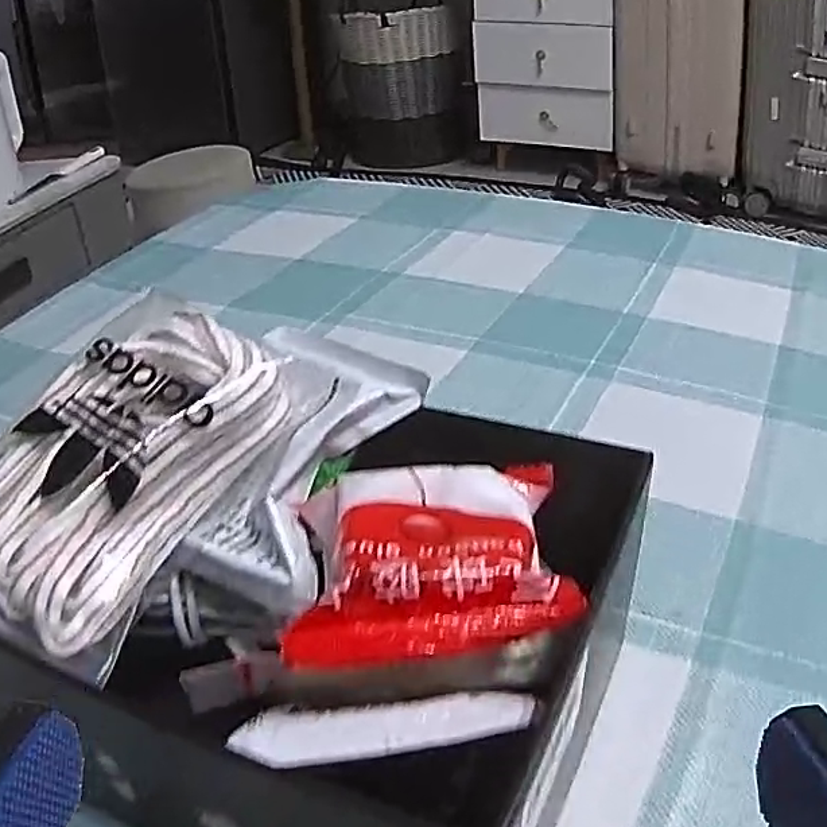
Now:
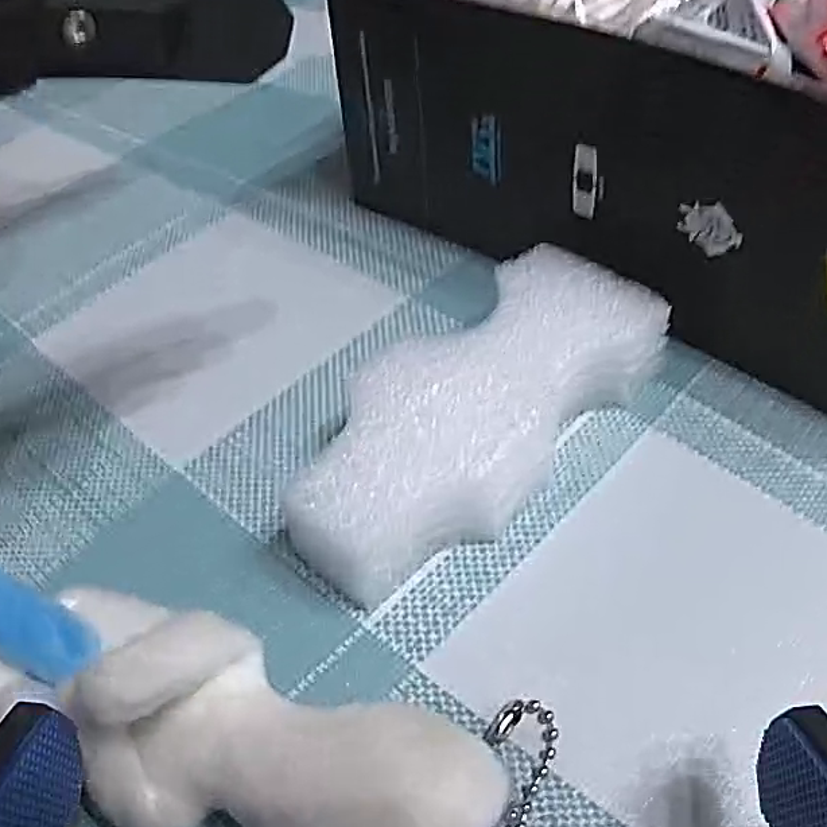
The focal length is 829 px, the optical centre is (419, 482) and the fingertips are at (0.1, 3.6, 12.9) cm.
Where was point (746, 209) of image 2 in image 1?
[247, 818]
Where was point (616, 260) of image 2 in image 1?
out of view
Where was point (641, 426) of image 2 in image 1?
out of view
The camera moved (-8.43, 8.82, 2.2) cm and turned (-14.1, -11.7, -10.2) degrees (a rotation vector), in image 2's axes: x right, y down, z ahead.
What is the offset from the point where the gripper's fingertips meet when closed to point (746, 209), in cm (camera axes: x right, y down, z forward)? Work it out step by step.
Match in image 1: (247, 818)
Lens distortion: too large to triangulate
Depth ≈ 16.8 cm
Right of the camera ≈ 7.3 cm
Down from the camera ≈ -6.1 cm
From the fingertips = (right, down, depth) - fingertips = (7.3, -6.1, 16.8) - (0.1, 3.6, 12.9) = (7.2, -9.7, 3.9) cm
Between the fingers? no
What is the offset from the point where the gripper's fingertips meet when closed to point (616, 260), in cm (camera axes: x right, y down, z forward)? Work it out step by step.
Match in image 1: out of view, so can't triangulate
Depth ≈ 20.3 cm
Right of the camera ≈ 5.0 cm
Down from the camera ≈ -5.7 cm
From the fingertips = (right, down, depth) - fingertips = (5.0, -5.7, 20.3) - (0.1, 3.6, 12.9) = (4.9, -9.3, 7.4) cm
Between the fingers? no
